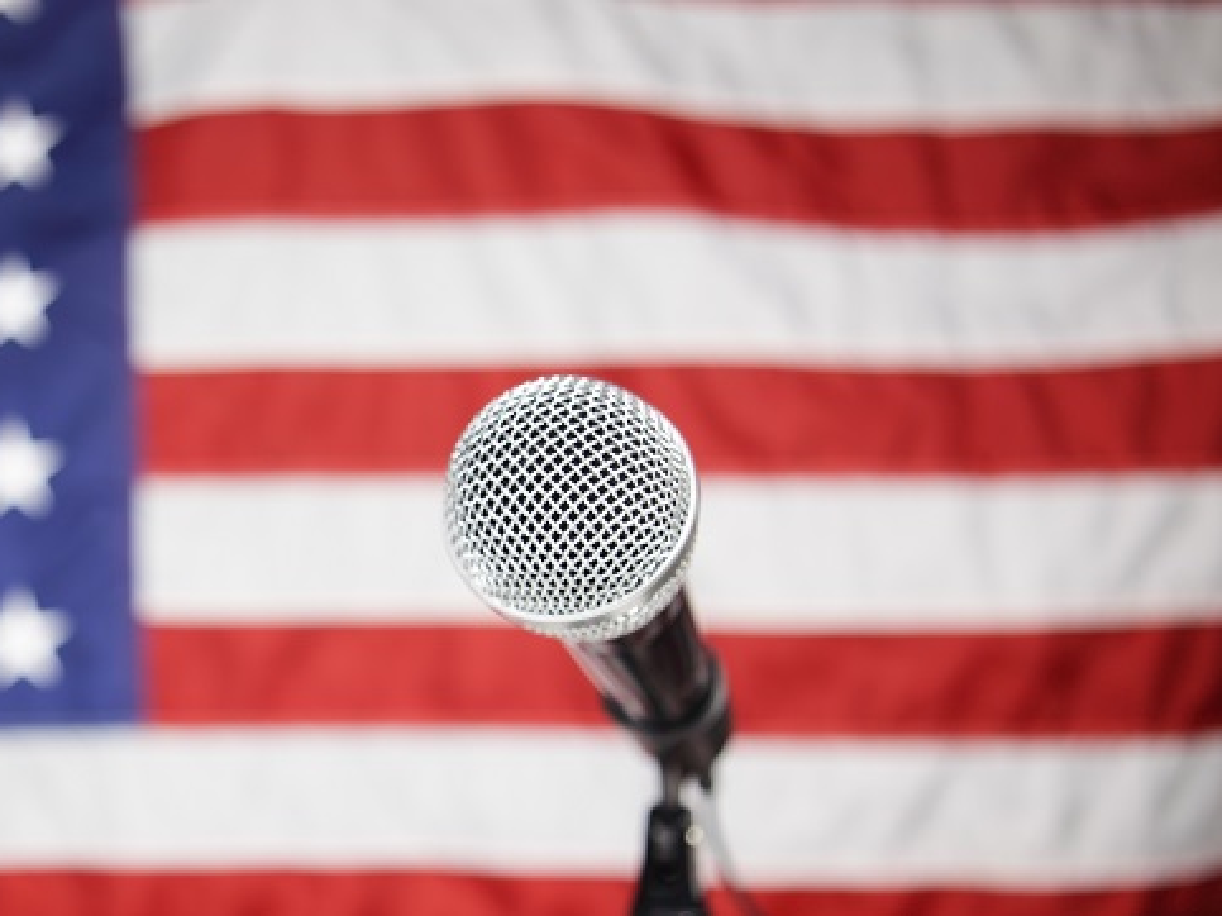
[INFO] depth to the microphone: 34.6 centimeters
[INFO] the microphone handle_width: 3.4 centimeters
[INFO] straight-line distance the microphone handle at (664, 689) to the microphone at (593, 552): 6.5 centimeters
[INFO] width of the microphone in scene: 4.4 centimeters
